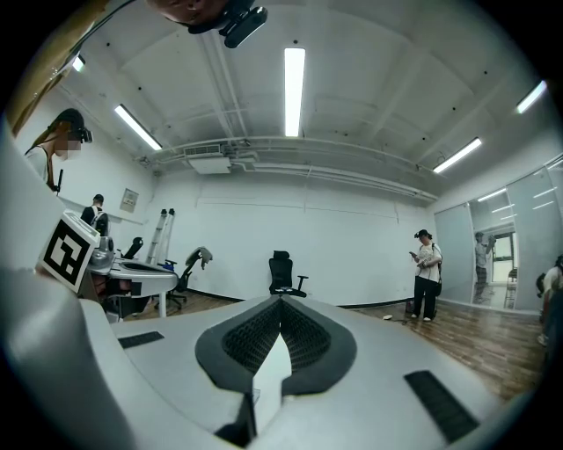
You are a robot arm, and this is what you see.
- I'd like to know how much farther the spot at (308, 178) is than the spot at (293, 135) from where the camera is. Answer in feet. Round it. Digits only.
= 4
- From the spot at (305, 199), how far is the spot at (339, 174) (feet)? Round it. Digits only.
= 3
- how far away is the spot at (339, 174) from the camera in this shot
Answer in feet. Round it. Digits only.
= 8
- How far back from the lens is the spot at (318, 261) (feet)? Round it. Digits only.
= 8
